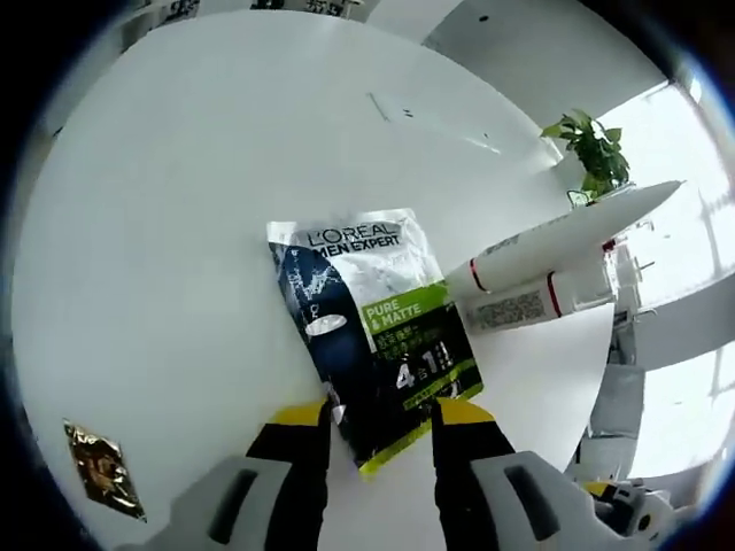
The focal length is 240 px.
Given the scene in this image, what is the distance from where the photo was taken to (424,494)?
126mm

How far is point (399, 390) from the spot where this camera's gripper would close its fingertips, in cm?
2.2

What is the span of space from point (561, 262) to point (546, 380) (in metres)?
0.210

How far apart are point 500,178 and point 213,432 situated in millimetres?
417

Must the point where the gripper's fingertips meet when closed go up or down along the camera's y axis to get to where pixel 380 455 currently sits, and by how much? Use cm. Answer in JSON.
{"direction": "down", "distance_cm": 4.7}

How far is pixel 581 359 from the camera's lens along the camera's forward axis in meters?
0.314

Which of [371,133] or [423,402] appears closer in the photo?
[423,402]

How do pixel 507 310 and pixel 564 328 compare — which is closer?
pixel 507 310

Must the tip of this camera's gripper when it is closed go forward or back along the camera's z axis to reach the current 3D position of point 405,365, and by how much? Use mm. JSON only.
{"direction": "forward", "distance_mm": 19}

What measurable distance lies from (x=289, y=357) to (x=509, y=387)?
0.632ft

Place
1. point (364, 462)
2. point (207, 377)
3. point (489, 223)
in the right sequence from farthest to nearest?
point (489, 223)
point (364, 462)
point (207, 377)

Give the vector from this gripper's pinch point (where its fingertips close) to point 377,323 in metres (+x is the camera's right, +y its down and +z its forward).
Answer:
(0.002, -0.031, 0.018)

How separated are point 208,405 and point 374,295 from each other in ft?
0.378

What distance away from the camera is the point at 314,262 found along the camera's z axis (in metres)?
0.134

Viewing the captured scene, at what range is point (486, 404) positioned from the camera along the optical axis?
0.172 meters

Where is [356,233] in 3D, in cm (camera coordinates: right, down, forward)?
(-1.4, -3.7, 15.4)

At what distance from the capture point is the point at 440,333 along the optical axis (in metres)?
0.161

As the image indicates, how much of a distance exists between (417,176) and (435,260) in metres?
0.086

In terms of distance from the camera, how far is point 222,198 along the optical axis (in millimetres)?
119

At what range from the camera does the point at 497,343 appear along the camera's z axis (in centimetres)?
19.6

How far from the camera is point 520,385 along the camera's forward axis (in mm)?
201

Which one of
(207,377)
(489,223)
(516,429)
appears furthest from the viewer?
(489,223)

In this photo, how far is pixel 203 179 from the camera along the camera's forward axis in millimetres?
114

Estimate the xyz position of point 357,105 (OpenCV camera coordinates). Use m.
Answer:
(-0.022, -0.196, 0.201)

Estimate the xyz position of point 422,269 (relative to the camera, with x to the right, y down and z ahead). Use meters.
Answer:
(0.031, -0.015, 0.171)

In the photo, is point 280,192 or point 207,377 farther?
point 280,192

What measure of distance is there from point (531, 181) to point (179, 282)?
559 mm
